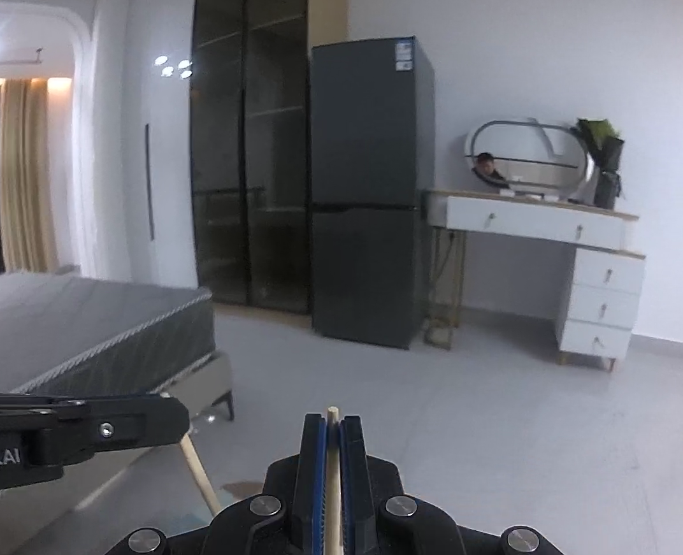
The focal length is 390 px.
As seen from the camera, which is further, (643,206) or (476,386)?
(643,206)

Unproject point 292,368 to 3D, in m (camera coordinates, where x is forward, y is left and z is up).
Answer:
(1.593, 0.205, -0.377)

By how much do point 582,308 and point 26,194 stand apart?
4.745 metres

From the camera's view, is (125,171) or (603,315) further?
(125,171)

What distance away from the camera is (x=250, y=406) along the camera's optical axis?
1301 mm

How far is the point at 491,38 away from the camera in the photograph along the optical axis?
5.642 feet

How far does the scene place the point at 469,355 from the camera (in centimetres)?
172.6

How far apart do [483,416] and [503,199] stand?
857mm

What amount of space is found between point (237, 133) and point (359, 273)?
39.30 inches

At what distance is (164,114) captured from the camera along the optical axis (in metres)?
2.128

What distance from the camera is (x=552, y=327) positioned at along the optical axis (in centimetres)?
195.8

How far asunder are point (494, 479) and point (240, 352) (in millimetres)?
1227

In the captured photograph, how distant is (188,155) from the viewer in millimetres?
2115

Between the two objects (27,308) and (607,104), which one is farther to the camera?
(607,104)

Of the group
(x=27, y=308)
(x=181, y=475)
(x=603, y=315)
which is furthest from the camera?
(x=603, y=315)

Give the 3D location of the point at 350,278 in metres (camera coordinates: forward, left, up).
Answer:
(1.782, -0.042, -0.003)

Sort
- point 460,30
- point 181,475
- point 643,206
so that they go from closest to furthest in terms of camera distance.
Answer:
point 181,475 → point 643,206 → point 460,30

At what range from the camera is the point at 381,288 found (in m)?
1.747

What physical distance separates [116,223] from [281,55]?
5.190 ft

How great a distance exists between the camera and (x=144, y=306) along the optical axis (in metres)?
1.022

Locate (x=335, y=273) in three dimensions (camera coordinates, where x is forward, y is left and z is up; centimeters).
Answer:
(180.5, 2.7, 1.8)

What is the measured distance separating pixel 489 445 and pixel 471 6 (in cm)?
213.9

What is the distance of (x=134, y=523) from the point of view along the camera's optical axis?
2.392ft
